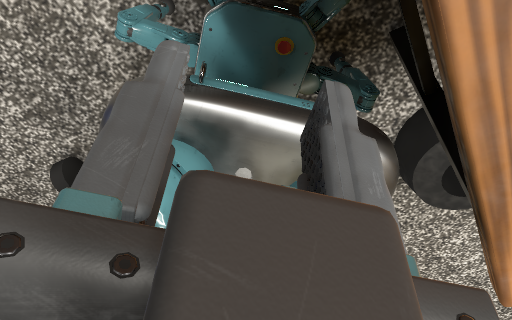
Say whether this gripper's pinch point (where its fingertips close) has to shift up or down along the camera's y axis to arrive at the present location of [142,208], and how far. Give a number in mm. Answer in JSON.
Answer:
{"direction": "down", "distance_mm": 35}

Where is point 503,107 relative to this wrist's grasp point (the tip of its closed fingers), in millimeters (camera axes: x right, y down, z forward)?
(259, -30, 282)

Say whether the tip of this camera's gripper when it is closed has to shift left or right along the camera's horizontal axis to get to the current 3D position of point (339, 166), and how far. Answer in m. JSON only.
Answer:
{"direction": "right", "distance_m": 0.025}

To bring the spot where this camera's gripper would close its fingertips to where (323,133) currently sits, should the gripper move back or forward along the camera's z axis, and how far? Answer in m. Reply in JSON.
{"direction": "back", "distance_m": 0.028}

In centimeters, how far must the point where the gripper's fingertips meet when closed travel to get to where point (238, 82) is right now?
96.8

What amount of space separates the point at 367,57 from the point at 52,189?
1.357m

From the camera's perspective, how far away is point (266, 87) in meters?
1.114

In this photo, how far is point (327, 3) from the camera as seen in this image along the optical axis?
3.255ft

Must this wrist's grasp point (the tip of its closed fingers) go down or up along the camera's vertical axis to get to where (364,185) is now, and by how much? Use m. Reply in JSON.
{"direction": "down", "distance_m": 0.031}

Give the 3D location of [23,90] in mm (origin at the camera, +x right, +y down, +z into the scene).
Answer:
(-800, -239, 1453)

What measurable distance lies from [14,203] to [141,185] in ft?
0.090

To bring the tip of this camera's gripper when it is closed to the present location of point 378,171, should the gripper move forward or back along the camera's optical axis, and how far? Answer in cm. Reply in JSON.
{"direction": "back", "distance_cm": 3.8}

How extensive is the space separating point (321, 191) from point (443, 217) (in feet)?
6.175

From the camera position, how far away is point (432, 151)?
1373 mm

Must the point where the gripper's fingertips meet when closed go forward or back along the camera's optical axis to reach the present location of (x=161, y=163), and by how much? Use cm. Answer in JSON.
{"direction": "back", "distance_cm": 5.5}

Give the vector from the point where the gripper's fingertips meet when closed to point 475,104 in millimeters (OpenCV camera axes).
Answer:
(230, -33, 281)

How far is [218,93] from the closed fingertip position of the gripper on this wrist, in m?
0.463

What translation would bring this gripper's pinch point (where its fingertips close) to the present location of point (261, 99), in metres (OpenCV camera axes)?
(0.011, -0.066, 0.471)

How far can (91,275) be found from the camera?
0.065m

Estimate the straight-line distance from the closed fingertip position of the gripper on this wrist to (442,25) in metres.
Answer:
0.303
